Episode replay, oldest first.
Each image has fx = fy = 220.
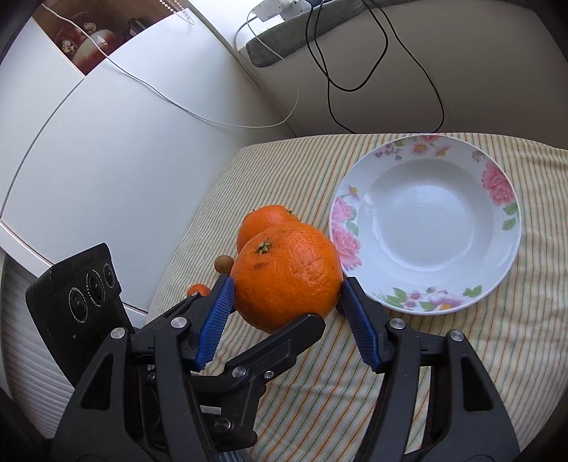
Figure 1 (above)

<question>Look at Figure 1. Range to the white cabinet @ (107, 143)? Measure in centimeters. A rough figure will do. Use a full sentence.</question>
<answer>The range from the camera to the white cabinet @ (107, 143) is 27 cm.</answer>
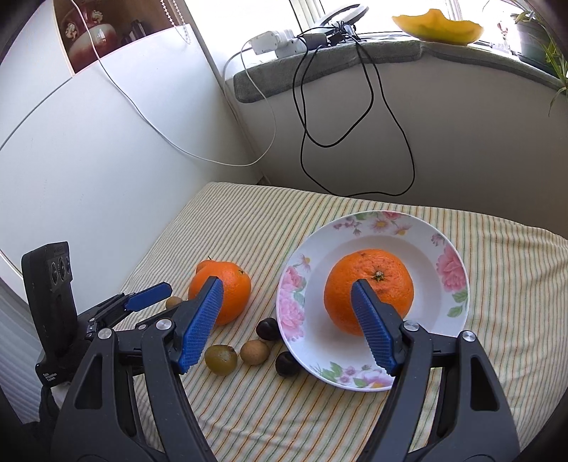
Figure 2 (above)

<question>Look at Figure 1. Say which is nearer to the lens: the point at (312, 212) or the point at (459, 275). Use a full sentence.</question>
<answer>In the depth comparison of the point at (312, 212) and the point at (459, 275), the closer one is the point at (459, 275).</answer>
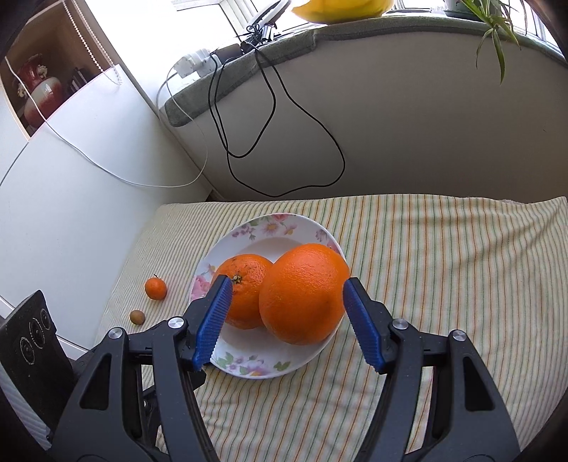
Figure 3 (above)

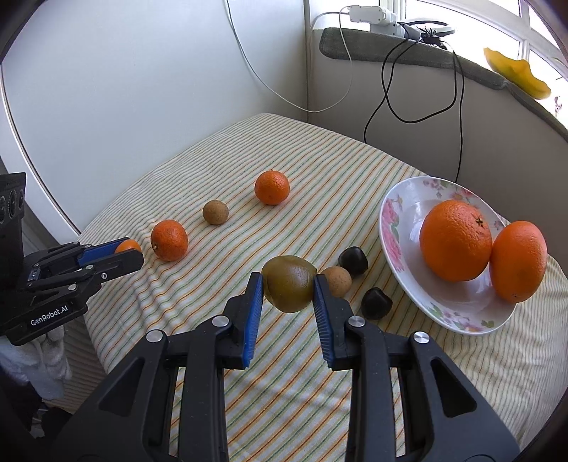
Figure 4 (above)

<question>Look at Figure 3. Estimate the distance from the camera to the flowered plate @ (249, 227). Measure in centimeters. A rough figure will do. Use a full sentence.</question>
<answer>The flowered plate @ (249, 227) lies at roughly 26 cm from the camera.</answer>
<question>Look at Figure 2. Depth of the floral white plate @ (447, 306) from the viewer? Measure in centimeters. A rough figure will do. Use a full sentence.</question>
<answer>The photo places the floral white plate @ (447, 306) at a depth of 14 cm.</answer>
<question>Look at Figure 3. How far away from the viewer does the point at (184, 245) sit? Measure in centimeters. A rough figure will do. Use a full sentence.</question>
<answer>The distance from the camera to the point at (184, 245) is 34 cm.</answer>
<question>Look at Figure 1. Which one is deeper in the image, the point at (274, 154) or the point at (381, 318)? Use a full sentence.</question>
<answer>Between the point at (381, 318) and the point at (274, 154), the more distant from the lens is the point at (274, 154).</answer>
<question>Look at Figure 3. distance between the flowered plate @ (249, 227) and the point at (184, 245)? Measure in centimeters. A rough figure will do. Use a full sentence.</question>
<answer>A straight line from the flowered plate @ (249, 227) to the point at (184, 245) would be 15 cm long.</answer>
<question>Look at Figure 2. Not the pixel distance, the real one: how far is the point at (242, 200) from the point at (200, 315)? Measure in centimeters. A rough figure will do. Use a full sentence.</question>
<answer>As the crow flies, the point at (242, 200) to the point at (200, 315) is 30 cm.</answer>
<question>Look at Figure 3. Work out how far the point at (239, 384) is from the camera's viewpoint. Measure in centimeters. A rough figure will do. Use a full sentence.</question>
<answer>The point at (239, 384) is at a depth of 17 cm.</answer>
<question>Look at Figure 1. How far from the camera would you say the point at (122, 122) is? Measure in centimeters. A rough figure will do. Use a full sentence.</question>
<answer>The point at (122, 122) has a depth from the camera of 29 cm.</answer>
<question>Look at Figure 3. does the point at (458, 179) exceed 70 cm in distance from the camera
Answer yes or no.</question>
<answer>No</answer>
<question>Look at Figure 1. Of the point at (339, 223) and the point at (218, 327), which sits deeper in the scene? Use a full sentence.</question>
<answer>Looking at the point at (339, 223) and the point at (218, 327), the one further back is the point at (339, 223).</answer>
